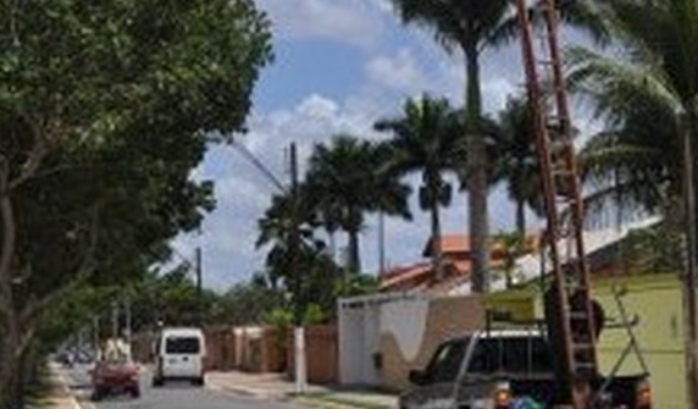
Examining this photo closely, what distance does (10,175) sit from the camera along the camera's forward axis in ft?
77.7

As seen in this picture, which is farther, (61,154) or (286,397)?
(286,397)

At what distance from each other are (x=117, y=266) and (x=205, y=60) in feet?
59.5

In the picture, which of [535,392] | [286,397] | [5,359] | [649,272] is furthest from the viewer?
[286,397]

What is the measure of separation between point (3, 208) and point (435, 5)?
27.5m

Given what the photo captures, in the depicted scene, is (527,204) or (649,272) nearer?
(649,272)

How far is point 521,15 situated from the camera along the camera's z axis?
801 inches

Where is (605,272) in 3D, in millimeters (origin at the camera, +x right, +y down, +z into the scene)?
(7082, 1888, 51327)

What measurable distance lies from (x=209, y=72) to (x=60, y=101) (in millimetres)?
1759

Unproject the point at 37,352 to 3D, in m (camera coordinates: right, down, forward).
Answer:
(-11.55, 5.48, 70.30)

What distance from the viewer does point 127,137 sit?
22.2m

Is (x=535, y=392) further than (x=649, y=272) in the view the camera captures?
No

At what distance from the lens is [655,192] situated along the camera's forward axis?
1706 inches

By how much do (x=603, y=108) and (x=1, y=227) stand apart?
51.2ft

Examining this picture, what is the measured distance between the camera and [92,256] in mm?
29434

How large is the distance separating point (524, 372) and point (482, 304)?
83.7ft

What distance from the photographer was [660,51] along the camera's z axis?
3404 centimetres

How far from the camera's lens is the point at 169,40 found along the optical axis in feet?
72.4

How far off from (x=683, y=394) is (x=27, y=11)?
14.9 m

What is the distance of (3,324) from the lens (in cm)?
2582

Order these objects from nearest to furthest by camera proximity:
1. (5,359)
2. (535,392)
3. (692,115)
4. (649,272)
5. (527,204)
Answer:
(535,392), (5,359), (692,115), (649,272), (527,204)

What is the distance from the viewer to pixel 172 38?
2212cm

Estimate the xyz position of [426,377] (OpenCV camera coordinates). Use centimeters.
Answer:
(92, 206, 2220)
